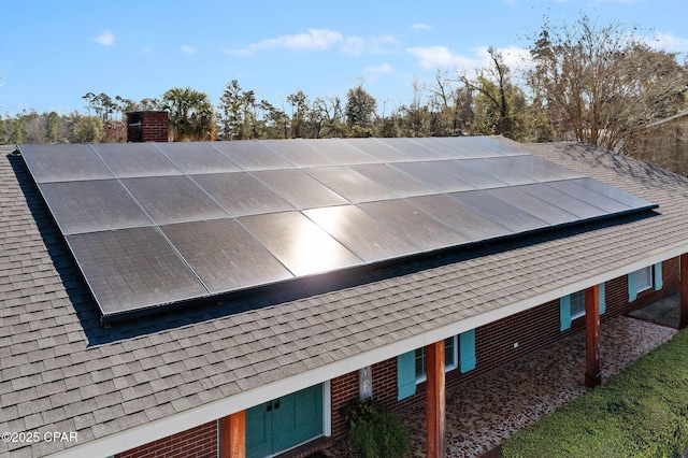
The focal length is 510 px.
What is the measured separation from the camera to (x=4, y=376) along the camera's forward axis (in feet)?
12.7

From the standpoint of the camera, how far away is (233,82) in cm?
3362

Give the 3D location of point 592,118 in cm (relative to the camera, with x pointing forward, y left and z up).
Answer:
(2372, -1165, 516)

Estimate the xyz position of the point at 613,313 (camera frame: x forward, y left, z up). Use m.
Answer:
(13.85, -7.36, -2.31)

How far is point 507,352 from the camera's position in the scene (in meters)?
10.9

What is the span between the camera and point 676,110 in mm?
35875

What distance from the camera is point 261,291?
5633mm

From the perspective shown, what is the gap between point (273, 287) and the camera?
5.73 meters

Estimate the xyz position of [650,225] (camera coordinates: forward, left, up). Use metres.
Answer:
(10.08, -6.11, 0.07)

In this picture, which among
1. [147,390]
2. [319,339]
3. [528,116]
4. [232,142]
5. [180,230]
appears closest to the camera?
[147,390]

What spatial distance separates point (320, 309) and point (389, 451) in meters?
2.83

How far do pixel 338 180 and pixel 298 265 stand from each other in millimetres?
3023

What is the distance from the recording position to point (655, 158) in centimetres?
2475

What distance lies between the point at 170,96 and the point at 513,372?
14.5m

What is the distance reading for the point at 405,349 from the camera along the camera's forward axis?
540 centimetres

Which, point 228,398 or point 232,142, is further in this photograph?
point 232,142

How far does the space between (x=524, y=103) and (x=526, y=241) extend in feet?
115

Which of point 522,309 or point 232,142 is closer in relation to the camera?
point 522,309

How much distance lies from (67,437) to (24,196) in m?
4.42

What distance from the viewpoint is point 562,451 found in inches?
271

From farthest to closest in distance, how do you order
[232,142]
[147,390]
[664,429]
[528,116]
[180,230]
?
1. [528,116]
2. [232,142]
3. [664,429]
4. [180,230]
5. [147,390]

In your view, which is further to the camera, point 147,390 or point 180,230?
point 180,230

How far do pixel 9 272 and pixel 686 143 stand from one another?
91.2 feet
